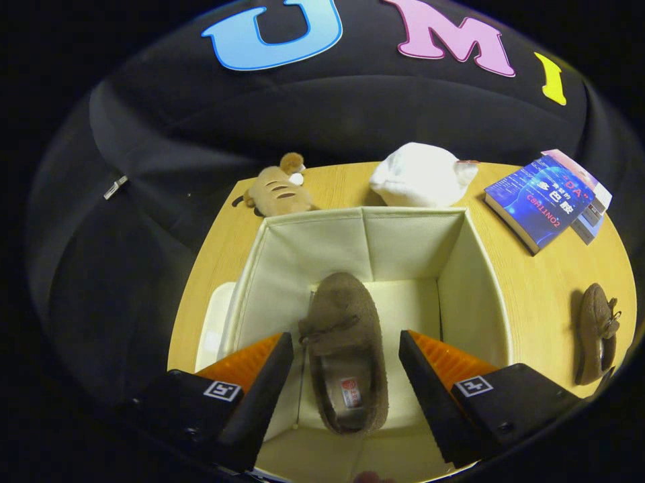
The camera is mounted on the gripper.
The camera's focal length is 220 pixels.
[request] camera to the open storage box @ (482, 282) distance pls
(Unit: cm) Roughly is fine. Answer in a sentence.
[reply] The estimated depth of the open storage box @ (482, 282) from the camera is 13 cm.
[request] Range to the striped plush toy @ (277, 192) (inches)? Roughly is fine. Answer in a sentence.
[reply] The striped plush toy @ (277, 192) is at a depth of 17 in.
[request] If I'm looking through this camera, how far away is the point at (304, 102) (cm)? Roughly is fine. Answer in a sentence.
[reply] The point at (304, 102) appears at a camera distance of 44 cm.
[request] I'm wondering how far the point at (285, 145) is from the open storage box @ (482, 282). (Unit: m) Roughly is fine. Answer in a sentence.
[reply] The real-world distance between the open storage box @ (482, 282) and the point at (285, 145) is approximately 0.59 m.
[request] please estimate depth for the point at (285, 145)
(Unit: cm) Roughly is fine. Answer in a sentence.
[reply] The distance between the lens and the point at (285, 145) is 55 cm.
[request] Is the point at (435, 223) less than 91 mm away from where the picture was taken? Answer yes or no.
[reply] no
